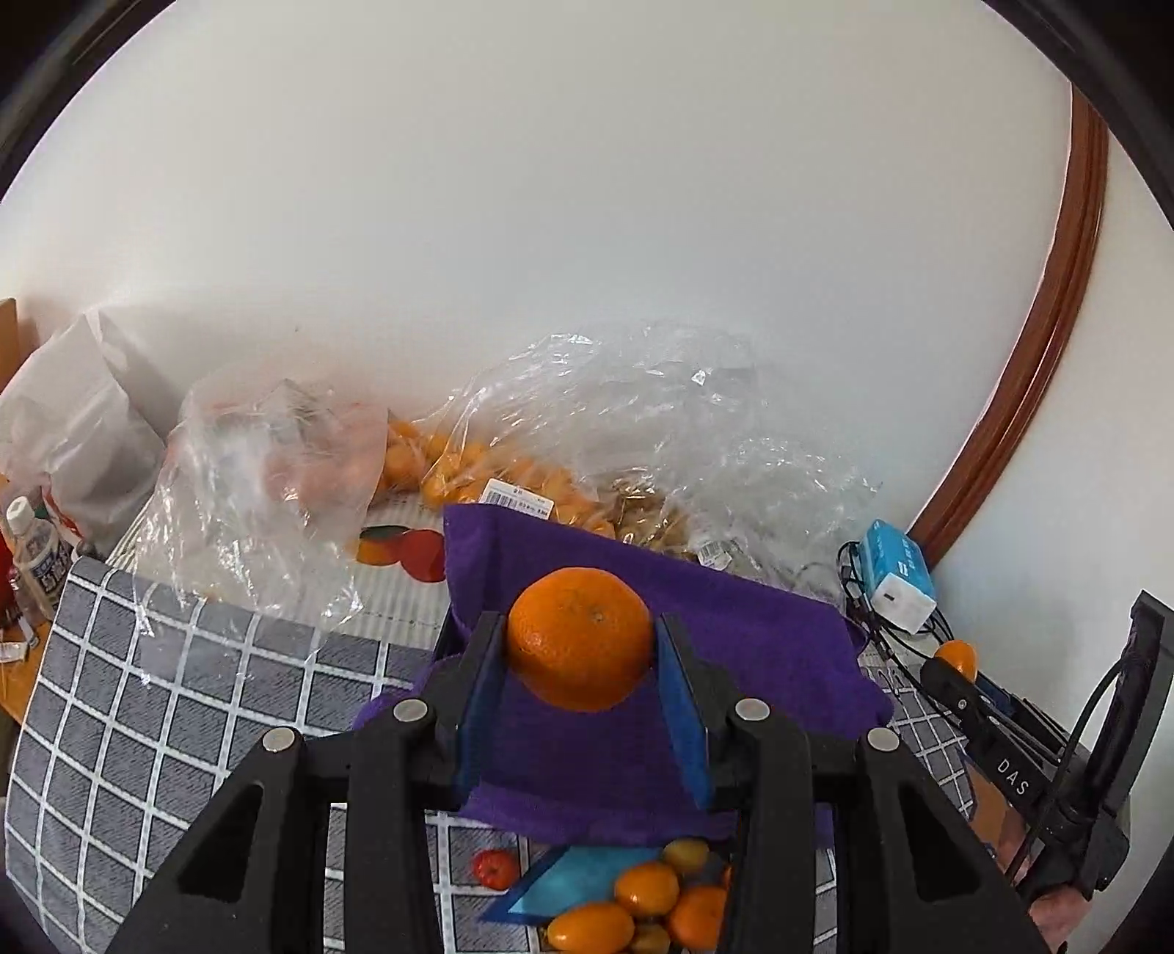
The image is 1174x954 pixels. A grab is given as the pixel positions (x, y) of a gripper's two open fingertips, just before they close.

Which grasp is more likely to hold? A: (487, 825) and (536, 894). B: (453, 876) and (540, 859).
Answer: B

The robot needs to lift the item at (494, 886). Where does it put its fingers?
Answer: [[442, 858], [552, 879]]

